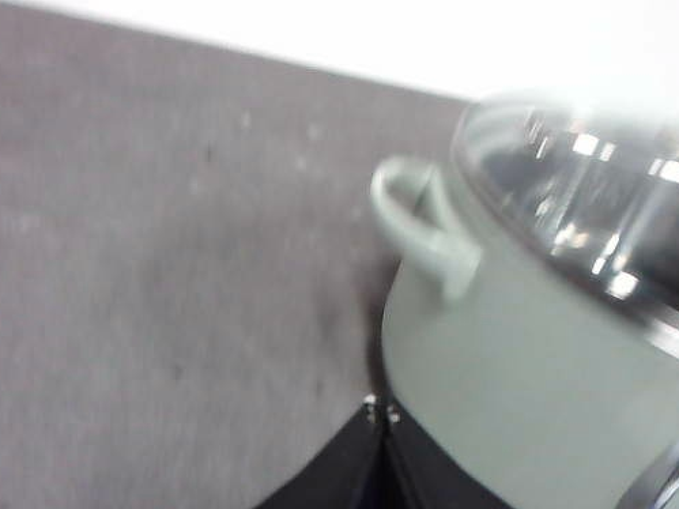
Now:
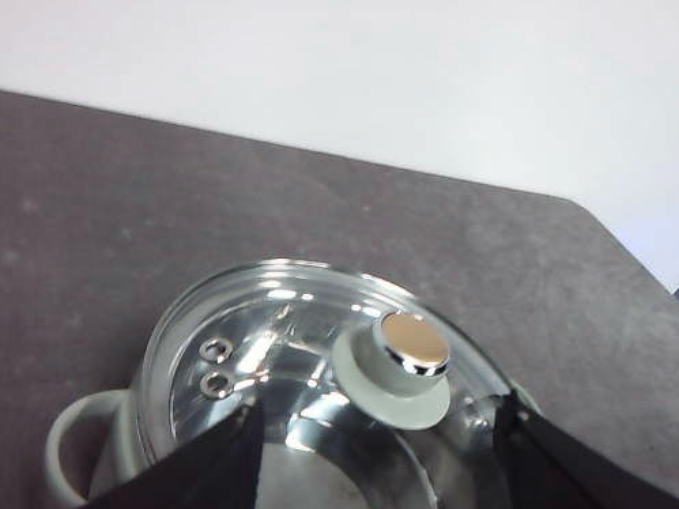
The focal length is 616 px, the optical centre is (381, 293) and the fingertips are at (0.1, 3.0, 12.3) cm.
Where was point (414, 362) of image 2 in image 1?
out of view
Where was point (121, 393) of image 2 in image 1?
[432, 173]
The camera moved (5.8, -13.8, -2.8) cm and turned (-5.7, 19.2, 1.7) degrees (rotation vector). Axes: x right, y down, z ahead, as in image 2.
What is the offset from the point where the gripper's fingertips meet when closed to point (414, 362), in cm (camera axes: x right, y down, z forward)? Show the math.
Match in image 1: out of view, so can't triangulate
Estimated depth ≈ 30.5 cm
Right of the camera = (x - centre x) * depth / focal length = (414 - 381) * 30.5 / 616 = 1.6 cm
Down from the camera = (y - centre y) * depth / focal length = (362 - 293) * 30.5 / 616 = 3.4 cm
From the fingertips = (right, down, depth) - fingertips = (1.6, 3.4, 30.5) - (0.1, 3.0, 12.3) = (1.5, 0.4, 18.2) cm
Between the fingers? no
